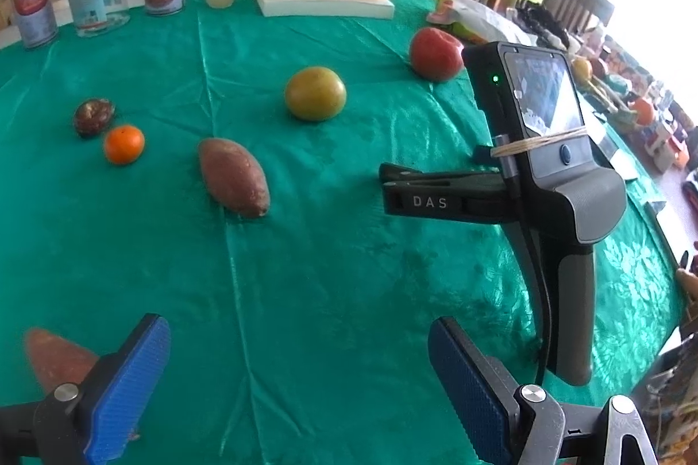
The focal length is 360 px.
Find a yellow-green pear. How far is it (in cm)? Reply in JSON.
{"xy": [315, 93], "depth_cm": 28.7}
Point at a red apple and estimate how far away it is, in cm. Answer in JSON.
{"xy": [436, 53], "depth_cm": 35.0}
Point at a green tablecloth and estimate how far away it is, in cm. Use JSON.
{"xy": [302, 272], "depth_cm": 22.7}
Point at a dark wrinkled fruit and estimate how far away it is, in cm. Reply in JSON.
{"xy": [93, 116], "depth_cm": 27.6}
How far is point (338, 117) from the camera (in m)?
0.322
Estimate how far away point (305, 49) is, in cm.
39.7
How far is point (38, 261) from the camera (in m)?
0.211
